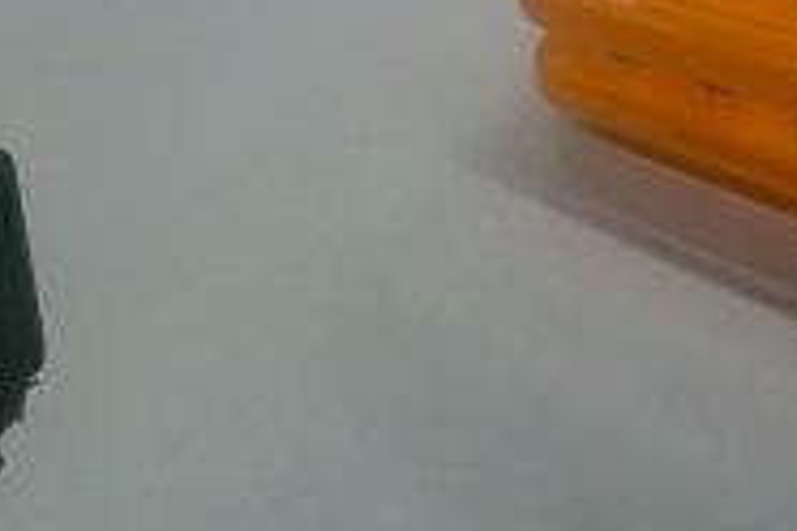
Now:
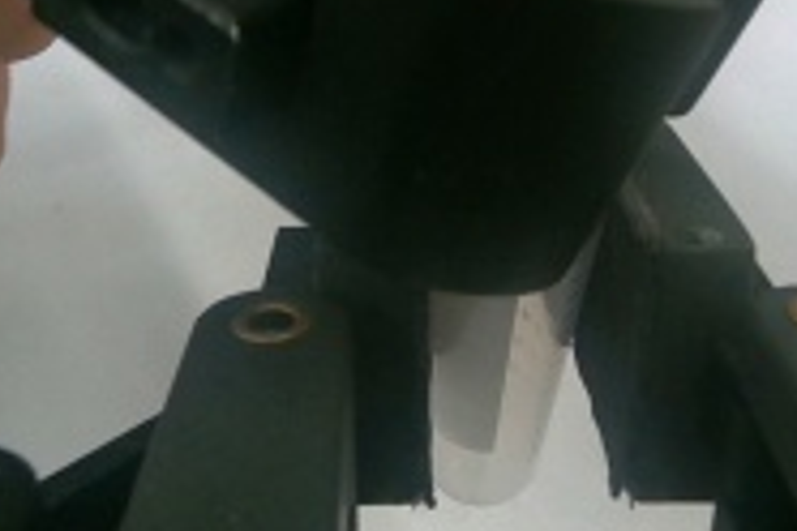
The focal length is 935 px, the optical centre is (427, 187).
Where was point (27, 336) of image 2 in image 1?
out of view
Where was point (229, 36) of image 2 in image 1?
out of view
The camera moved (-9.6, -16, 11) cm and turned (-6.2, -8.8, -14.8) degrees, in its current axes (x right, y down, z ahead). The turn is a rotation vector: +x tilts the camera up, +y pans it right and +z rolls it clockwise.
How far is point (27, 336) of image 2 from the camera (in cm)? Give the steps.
Same point in image 1: out of view, so can't triangulate
Estimated depth ≈ 22.4 cm
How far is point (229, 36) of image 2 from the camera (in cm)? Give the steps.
Same point in image 1: out of view, so can't triangulate
Estimated depth ≈ 6.0 cm
